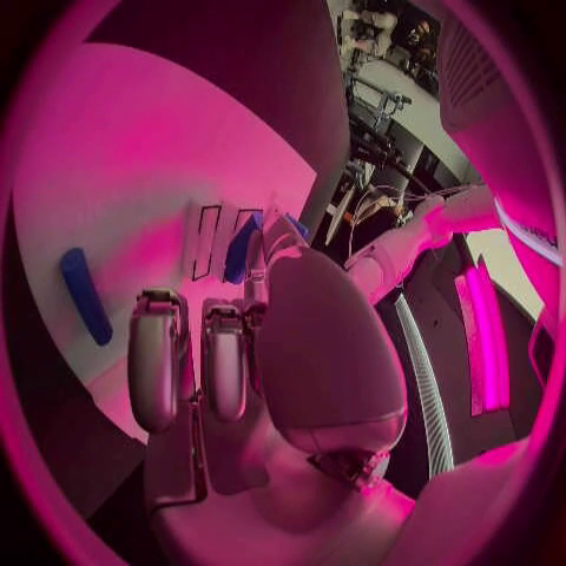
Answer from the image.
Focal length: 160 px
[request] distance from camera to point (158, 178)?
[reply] 69 mm.
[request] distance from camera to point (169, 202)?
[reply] 83 mm.
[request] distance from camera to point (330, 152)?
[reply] 311 mm.
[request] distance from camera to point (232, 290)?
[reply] 225 mm.
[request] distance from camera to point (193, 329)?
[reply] 173 mm.
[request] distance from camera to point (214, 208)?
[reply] 107 mm.
